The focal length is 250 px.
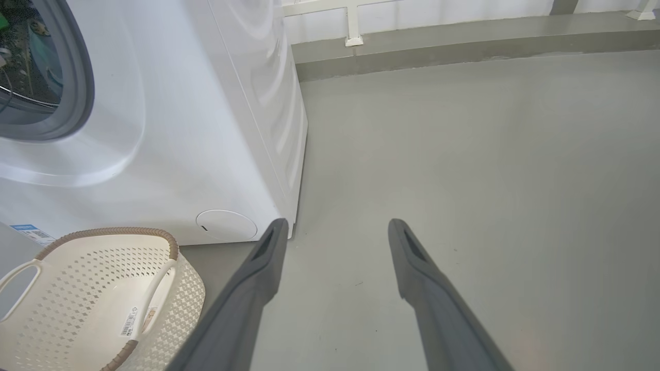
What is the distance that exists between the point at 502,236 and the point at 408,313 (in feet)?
0.709

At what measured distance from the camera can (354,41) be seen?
0.930m

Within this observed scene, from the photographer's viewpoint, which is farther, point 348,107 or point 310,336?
point 348,107

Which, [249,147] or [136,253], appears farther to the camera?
[136,253]

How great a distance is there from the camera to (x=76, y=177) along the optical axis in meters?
0.371

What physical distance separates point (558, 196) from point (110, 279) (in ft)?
2.834

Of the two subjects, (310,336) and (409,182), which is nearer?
(310,336)

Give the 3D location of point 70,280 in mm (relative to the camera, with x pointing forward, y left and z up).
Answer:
(423, 447, -170)

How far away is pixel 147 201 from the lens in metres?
0.390

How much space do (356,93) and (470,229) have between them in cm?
57.3

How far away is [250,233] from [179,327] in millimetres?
170

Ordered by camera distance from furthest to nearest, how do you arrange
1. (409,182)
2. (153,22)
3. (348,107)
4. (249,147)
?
(348,107) > (409,182) > (249,147) > (153,22)

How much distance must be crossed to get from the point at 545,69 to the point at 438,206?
0.682 m

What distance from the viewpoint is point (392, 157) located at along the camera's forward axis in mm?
603

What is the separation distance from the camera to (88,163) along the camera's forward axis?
1.162 feet

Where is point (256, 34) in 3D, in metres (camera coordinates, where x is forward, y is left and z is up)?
(0.351, 0.098, 0.208)

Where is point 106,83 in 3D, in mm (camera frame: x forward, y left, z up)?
(268, 239, 109)

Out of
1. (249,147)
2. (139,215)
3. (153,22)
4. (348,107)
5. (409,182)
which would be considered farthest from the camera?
(348,107)

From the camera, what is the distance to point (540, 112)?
24.92 inches

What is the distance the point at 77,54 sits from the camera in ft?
0.798

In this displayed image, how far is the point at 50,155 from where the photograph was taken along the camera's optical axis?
34.5 cm

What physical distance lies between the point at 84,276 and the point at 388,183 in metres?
0.606

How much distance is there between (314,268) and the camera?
1.443ft
